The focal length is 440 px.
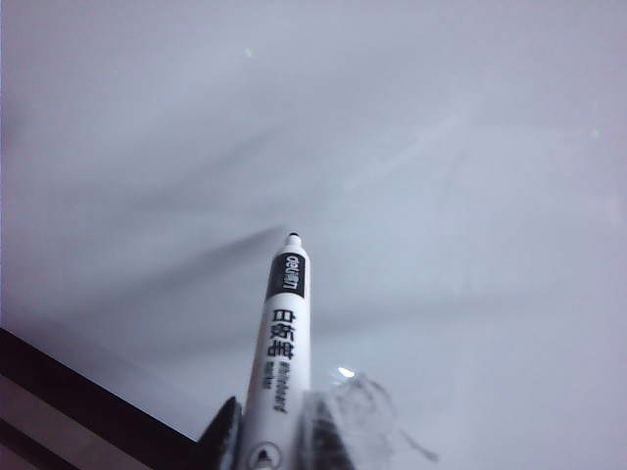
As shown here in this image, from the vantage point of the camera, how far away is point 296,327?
5.21 inches

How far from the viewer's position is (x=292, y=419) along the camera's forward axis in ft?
0.325

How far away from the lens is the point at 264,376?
11.2cm
